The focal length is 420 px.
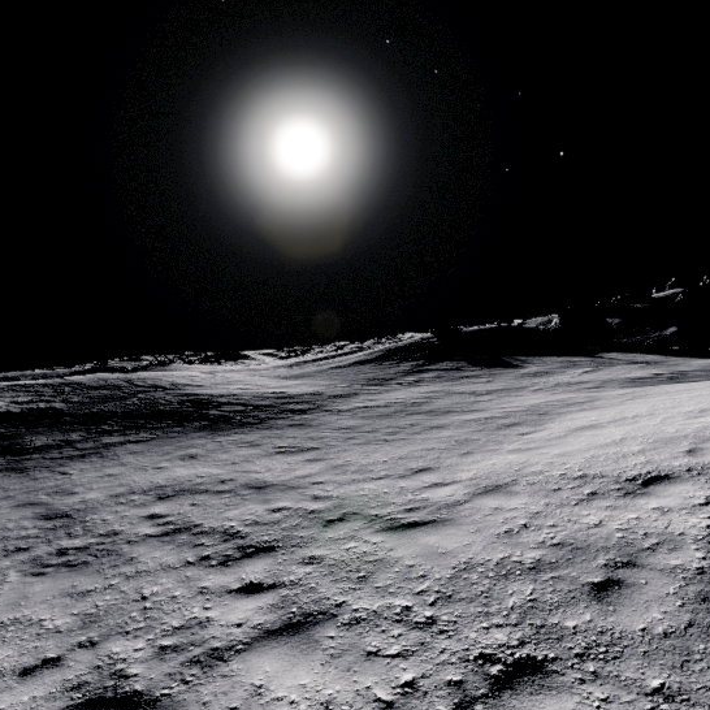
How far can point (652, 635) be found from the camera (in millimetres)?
3373

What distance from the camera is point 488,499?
669 cm

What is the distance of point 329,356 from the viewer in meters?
52.3

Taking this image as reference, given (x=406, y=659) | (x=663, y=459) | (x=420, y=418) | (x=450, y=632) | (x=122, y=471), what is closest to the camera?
(x=406, y=659)

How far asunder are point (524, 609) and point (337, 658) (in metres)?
1.83

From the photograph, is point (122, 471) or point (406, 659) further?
point (122, 471)

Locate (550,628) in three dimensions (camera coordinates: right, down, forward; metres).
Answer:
(1.71, 2.42, 3.66)

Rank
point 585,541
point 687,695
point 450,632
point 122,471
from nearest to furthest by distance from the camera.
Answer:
1. point 687,695
2. point 450,632
3. point 585,541
4. point 122,471

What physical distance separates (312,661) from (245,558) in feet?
8.85

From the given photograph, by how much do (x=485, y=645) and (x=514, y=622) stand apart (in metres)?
0.40

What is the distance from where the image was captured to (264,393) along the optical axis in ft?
73.3

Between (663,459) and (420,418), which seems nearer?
(663,459)

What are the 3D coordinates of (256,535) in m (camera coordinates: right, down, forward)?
(-1.68, 3.08, 6.85)

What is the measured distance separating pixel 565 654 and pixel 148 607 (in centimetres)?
471

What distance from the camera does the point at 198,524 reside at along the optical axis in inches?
298

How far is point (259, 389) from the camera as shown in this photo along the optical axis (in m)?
24.1

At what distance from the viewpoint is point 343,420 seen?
1545 centimetres

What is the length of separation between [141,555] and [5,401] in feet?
70.6

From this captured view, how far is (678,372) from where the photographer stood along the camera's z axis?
17034mm

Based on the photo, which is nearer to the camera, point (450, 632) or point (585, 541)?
point (450, 632)

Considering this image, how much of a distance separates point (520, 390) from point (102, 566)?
16.1 metres

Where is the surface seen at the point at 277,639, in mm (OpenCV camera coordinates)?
(-802, 2930, 4114)

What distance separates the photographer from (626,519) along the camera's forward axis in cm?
508
